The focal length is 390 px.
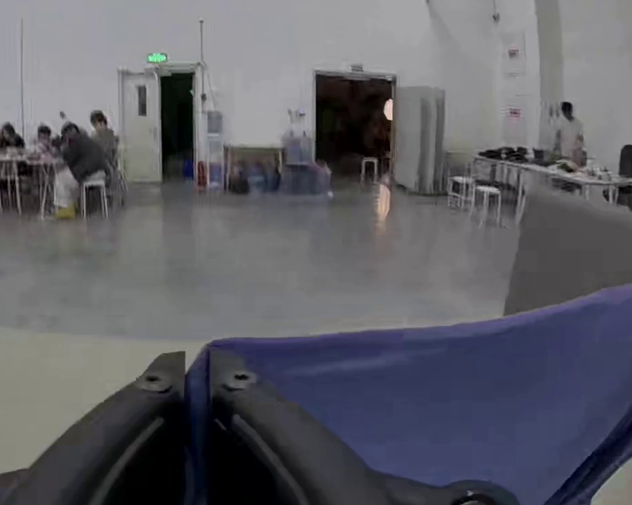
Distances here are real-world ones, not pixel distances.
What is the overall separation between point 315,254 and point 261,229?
913 millimetres

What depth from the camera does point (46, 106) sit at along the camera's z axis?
538.9 cm

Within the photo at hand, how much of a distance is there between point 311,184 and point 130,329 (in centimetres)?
465.5

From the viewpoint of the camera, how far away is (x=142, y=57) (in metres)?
5.613

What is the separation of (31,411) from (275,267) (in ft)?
8.502

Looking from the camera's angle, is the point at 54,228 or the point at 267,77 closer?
the point at 54,228

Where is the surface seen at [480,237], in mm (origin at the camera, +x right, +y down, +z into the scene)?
(1965, -107, 4455)

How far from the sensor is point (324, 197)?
6.228 metres

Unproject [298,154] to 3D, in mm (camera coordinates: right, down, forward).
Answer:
(-269, -1658, 6486)

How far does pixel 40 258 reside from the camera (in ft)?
9.121

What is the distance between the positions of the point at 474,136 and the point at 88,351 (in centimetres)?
831.1

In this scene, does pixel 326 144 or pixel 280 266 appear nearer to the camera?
pixel 280 266

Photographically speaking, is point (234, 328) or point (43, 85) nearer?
point (234, 328)

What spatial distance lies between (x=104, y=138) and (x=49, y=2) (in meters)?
3.565

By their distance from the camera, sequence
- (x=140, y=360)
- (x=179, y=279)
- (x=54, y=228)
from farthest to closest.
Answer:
(x=54, y=228), (x=179, y=279), (x=140, y=360)

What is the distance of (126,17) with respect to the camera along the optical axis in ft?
17.295

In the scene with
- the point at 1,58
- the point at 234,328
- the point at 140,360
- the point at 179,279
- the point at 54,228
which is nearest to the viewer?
the point at 140,360

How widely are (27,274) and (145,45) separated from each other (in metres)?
5.011

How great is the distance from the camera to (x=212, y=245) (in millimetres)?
3696

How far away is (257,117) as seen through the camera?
6.526 metres

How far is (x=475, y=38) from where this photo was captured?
7130 millimetres

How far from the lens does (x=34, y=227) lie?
353.1 centimetres

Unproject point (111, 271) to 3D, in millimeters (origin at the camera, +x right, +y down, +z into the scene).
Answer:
(-1604, 190, 2787)
